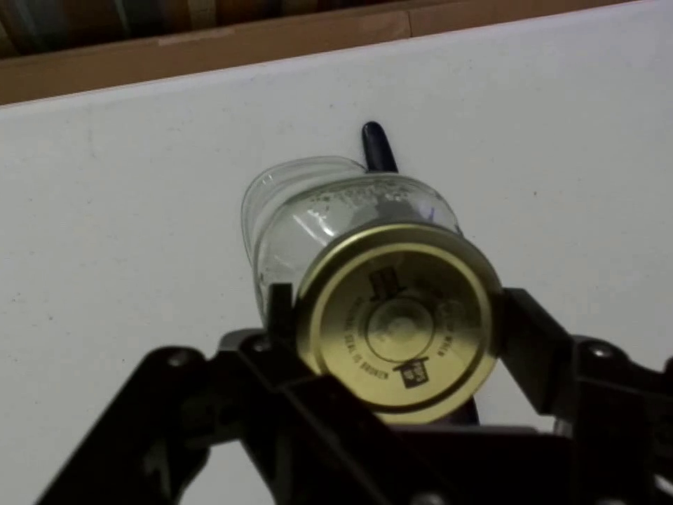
Who's closer to the camera, the surface at (x=78, y=24) or the lid near (x=399, y=330)?
the lid near (x=399, y=330)

Work out how far the surface at (x=371, y=252) is from the camera's viewpoint. Round it. Write numbers in words.
fifteen centimetres

How far from the camera would you say the surface at (x=31, y=433) is? Round it. Write numbers in words.
thirty-two centimetres

Distance from camera to the surface at (x=41, y=77): does it exceed 70 centimetres?
no

What distance is there between the surface at (x=342, y=148) and the lid near (x=399, y=330)? Round it. Write numbers in words.
nineteen centimetres

